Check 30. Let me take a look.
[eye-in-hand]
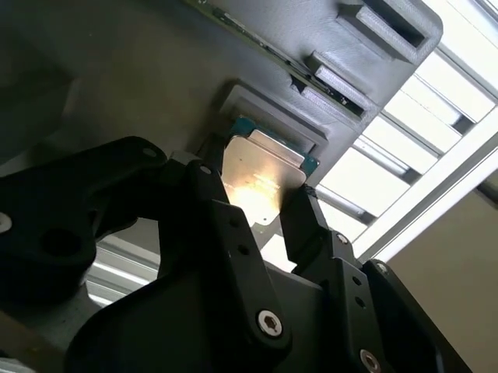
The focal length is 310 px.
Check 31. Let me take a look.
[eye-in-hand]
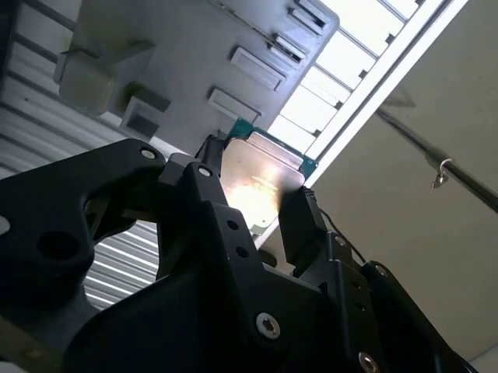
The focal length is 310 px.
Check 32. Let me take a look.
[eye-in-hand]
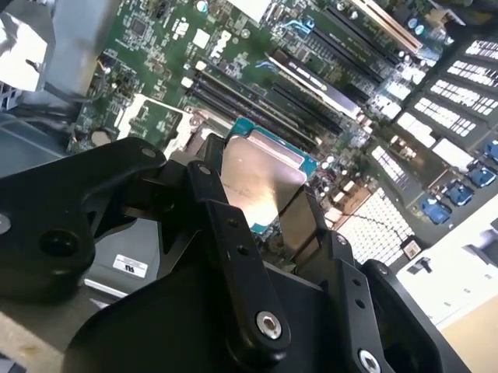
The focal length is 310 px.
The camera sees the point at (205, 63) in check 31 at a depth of 0.314 meters.
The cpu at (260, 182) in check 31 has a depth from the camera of 0.146 meters.
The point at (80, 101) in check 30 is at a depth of 0.160 meters.
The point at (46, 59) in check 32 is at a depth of 0.224 meters.
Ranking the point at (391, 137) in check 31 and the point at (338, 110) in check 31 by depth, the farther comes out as the point at (391, 137) in check 31.
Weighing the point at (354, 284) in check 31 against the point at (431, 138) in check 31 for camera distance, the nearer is the point at (354, 284) in check 31.
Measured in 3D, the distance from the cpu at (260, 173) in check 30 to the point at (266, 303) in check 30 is 0.089 meters.
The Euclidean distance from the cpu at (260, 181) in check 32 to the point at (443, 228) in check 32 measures 0.175 meters.
